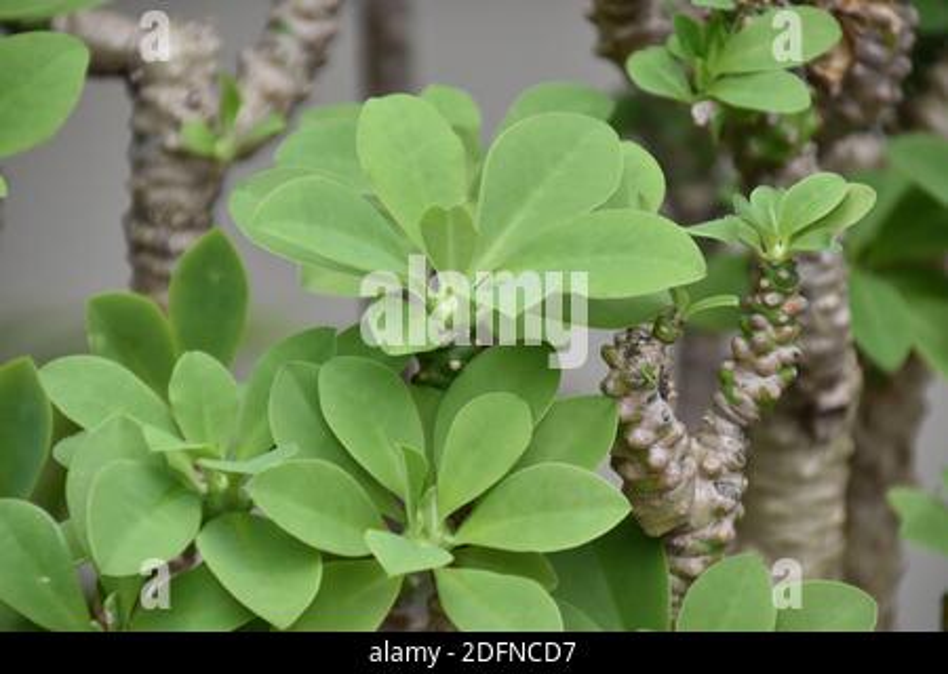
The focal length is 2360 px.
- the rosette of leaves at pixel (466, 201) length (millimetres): 176
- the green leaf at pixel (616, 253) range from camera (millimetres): 899
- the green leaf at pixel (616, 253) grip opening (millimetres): 33
